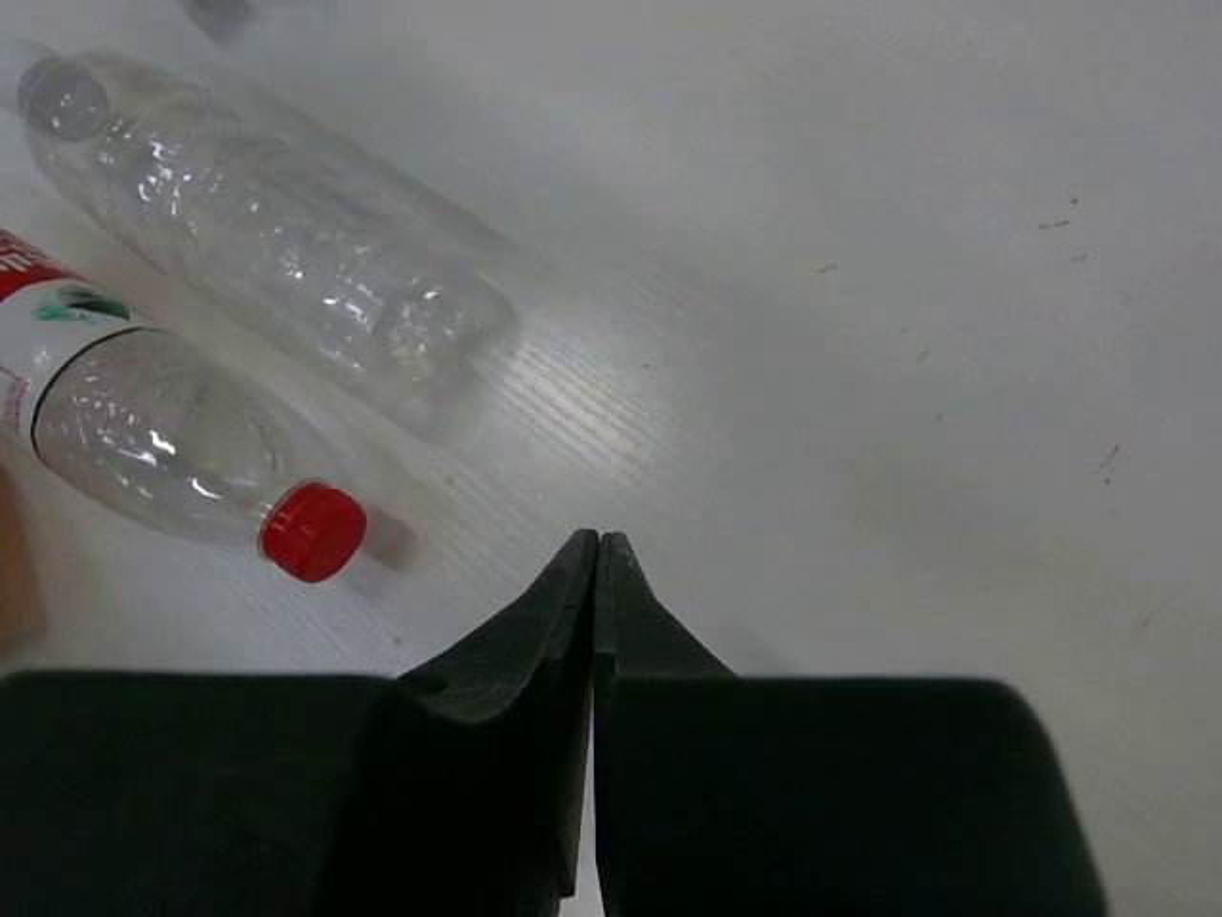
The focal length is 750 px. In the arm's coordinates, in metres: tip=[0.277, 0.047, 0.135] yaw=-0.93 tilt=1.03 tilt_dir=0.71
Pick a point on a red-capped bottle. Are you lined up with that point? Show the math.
Red-capped bottle: pixel (182, 461)
Going straight down, the gripper lands at: (654, 559)
Offset right in the picture ≈ -0.158 m
Offset up in the picture ≈ 0.032 m
Picture right, in the arm's axes = (cos(yaw), sin(yaw)) = (cos(-0.93), sin(-0.93)) = (0.598, -0.802)
Picture up, in the arm's axes = (-sin(yaw), cos(yaw)) = (0.802, 0.598)
Move = offset right × picture right + offset up × picture up = -0.158 × (0.598, -0.802) + 0.032 × (0.802, 0.598) = (-0.069, 0.146) m
Target = tip + move = (0.277, 0.047) + (-0.069, 0.146) = (0.208, 0.193) m
Length of the move = √((-0.069)² + 0.146²) = 0.161 m
Lined up (within 0.02 m)? 0.161 ≥ 0.02, so no
